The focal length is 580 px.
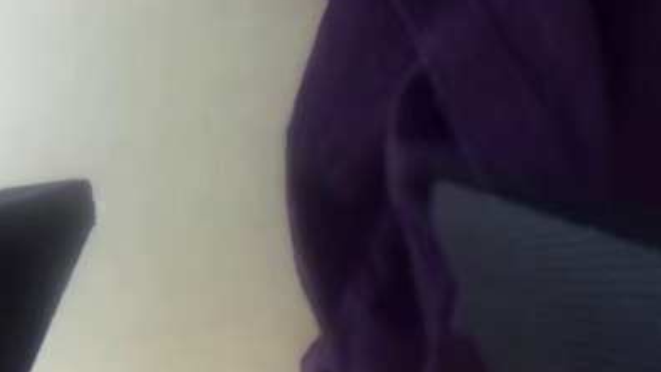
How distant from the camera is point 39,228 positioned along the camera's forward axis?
8.7 cm

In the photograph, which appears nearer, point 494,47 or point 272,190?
point 494,47

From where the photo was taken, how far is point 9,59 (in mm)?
227

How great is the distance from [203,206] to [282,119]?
0.148 feet

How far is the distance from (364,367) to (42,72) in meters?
0.177

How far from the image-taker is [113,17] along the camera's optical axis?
8.44 inches

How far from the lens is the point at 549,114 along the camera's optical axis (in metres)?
0.116

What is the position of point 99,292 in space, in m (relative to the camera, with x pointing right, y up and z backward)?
(-0.095, -0.049, -0.228)

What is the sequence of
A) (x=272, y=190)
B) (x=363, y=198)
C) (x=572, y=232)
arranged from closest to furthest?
1. (x=572, y=232)
2. (x=363, y=198)
3. (x=272, y=190)

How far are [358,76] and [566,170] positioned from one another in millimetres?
56

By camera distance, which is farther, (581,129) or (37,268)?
(581,129)

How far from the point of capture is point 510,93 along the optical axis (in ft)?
0.386

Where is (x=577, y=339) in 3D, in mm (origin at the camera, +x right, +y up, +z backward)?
(33, -22, -72)

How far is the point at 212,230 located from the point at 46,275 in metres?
0.124

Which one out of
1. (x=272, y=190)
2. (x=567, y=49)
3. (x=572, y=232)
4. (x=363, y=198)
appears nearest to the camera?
(x=572, y=232)

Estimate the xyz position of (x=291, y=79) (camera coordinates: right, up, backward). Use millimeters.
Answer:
(-14, 38, -203)

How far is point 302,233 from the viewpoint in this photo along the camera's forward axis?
0.574ft

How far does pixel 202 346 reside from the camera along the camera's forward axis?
8.71 inches

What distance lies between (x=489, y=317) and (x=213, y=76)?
148mm

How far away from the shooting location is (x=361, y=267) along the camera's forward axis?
0.173 m

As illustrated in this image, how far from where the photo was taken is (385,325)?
0.174 metres

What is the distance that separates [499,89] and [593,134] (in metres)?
0.024

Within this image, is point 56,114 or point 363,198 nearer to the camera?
point 363,198
